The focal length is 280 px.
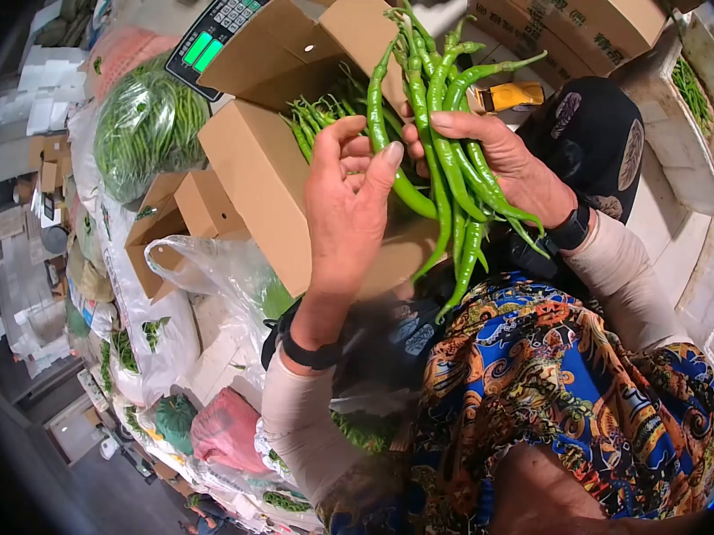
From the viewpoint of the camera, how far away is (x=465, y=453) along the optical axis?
0.595 ft

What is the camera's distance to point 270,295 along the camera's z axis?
17.50 inches

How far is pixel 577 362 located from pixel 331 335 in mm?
230

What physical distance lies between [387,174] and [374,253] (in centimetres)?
6.0

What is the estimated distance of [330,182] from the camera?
19.1cm

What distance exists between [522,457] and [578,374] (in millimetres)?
87

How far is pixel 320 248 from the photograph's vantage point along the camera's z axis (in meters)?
0.202

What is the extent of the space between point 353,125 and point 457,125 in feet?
0.280

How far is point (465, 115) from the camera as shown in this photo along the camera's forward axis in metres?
0.173

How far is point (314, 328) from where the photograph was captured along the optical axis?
221mm

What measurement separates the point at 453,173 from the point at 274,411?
0.953ft

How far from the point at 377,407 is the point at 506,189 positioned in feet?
2.467

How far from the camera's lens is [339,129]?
19.8 centimetres

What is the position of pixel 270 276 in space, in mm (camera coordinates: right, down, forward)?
(-148, 16, 454)

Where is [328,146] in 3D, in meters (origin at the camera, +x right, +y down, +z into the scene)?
(-0.023, -0.091, 0.192)

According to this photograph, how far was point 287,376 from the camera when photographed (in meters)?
0.245

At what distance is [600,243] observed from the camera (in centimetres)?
19.7

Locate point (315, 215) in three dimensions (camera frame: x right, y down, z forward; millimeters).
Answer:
(-30, -37, 195)
